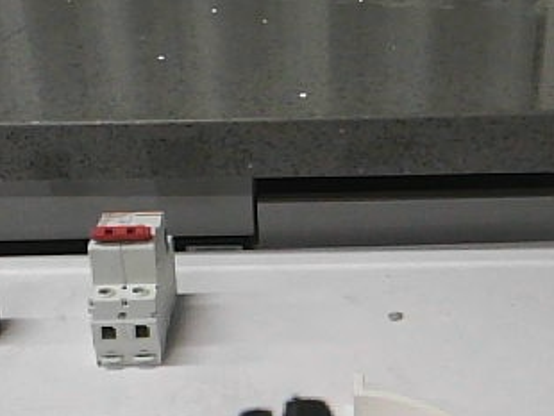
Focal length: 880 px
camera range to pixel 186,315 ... 52 centimeters
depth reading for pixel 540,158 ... 55 centimeters
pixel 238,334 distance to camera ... 50 centimeters
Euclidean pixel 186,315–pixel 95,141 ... 12 centimeters
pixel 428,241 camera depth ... 60 centimeters
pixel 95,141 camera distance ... 55 centimeters
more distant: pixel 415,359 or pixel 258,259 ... Pixel 258,259
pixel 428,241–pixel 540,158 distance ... 9 centimeters
